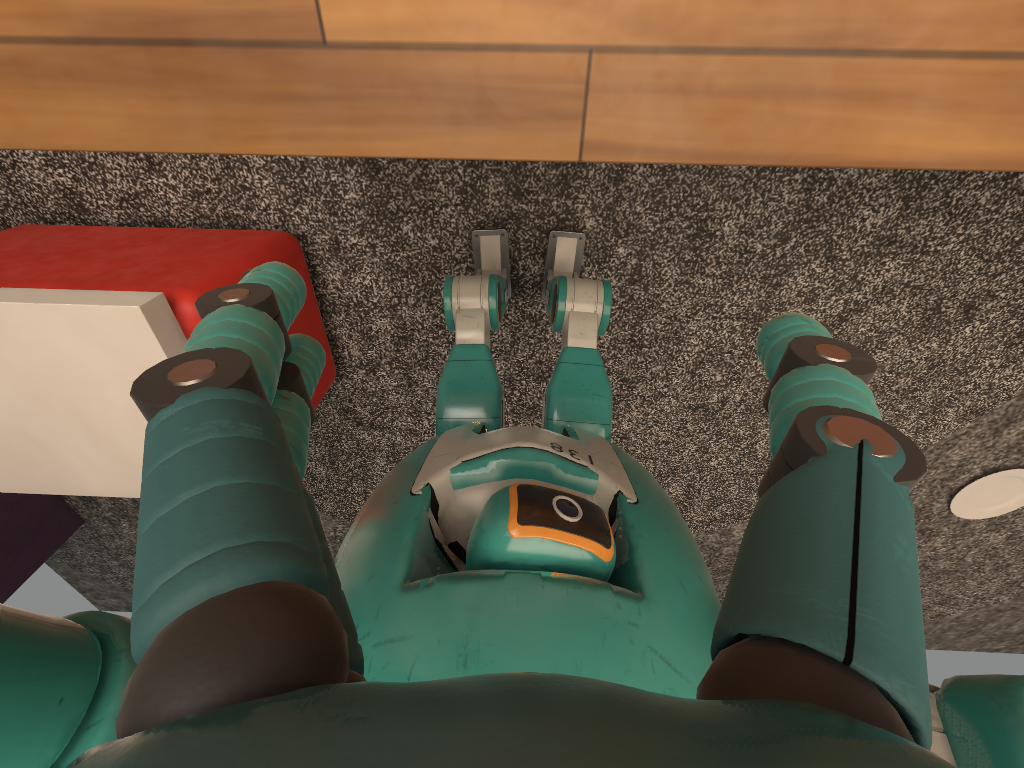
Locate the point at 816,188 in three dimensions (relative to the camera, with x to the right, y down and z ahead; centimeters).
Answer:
(75.1, -48.2, 103.8)

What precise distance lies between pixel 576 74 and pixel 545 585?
1.150 feet

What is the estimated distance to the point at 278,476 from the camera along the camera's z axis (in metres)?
0.057

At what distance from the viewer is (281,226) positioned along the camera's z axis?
44.98 inches

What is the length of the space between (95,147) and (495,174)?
2.745ft

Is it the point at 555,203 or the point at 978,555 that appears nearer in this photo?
the point at 555,203

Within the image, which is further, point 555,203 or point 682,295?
point 682,295

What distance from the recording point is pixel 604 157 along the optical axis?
1.074 feet

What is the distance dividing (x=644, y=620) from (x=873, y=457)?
0.242 meters

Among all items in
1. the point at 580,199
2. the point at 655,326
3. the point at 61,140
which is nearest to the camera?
the point at 61,140

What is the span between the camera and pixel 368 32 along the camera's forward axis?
11.35 inches

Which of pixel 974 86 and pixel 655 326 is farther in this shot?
pixel 655 326

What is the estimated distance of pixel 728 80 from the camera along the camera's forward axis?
0.296 m

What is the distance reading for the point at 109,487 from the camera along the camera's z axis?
39.62 inches

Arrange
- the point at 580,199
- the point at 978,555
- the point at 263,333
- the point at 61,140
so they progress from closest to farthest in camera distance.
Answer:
1. the point at 263,333
2. the point at 61,140
3. the point at 580,199
4. the point at 978,555

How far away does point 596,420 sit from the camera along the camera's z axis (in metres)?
0.685

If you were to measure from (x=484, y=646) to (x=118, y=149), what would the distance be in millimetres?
463

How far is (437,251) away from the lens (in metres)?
1.167

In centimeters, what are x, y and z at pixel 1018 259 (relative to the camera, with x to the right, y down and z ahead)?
(134.8, -33.1, 112.0)

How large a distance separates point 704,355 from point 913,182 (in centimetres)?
62.4

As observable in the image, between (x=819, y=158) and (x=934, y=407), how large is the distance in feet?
5.354

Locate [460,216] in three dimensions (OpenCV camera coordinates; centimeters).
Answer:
(-13.6, -44.2, 110.9)

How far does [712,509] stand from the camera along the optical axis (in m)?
1.769
